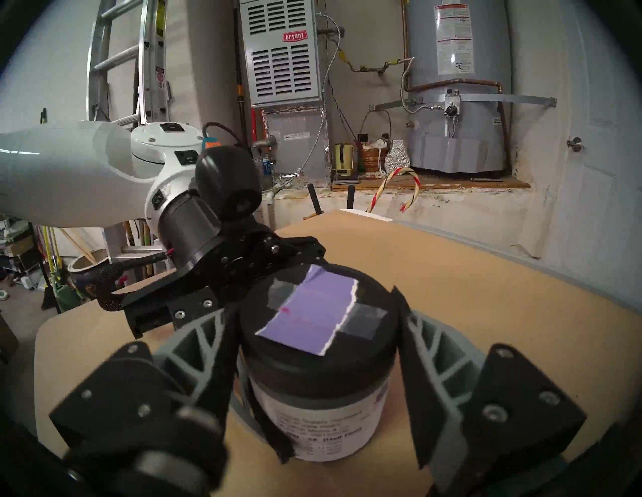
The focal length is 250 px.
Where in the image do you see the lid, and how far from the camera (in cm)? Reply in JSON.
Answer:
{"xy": [316, 309], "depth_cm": 10.2}

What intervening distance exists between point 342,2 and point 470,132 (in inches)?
50.77

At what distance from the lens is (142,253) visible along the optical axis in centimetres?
110.4

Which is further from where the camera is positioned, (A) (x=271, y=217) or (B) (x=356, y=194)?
(A) (x=271, y=217)

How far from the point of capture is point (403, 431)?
122 mm

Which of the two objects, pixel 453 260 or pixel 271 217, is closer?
pixel 453 260

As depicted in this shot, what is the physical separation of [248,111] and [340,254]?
1615 millimetres

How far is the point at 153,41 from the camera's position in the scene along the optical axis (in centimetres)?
81.3

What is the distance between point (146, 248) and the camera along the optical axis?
3.626 feet

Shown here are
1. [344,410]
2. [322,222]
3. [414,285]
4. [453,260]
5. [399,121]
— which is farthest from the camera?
[399,121]

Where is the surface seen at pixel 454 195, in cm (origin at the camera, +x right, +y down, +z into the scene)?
(71.9, -24.8, 123.3)

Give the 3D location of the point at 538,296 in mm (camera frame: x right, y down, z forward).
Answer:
(216, 53, 205)

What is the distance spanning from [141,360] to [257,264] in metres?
0.10

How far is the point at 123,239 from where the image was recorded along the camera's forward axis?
1.16 meters

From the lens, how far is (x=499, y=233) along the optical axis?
1.31 m

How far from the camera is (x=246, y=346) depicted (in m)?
0.09

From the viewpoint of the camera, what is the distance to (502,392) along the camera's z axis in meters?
0.05

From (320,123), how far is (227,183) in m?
1.33
